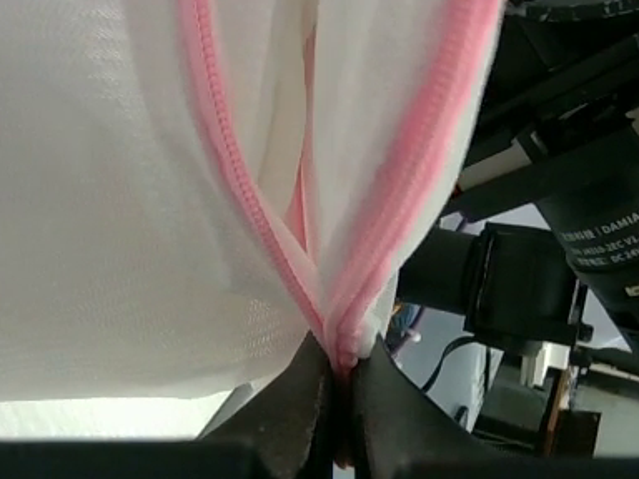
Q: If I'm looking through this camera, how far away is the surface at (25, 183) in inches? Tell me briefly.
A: Around 7.9 in.
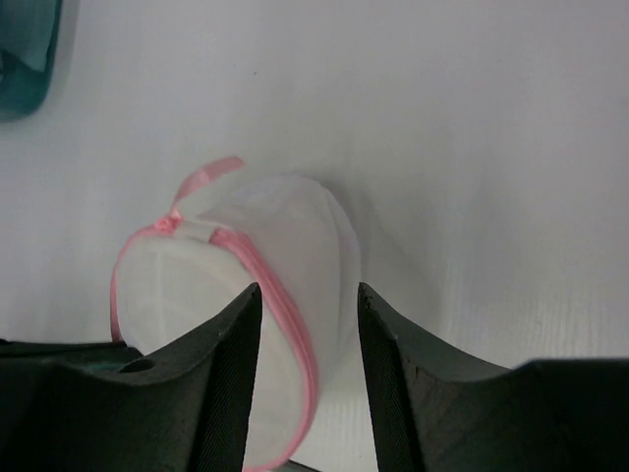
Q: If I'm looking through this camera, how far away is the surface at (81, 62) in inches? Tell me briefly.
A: Around 19.8 in.
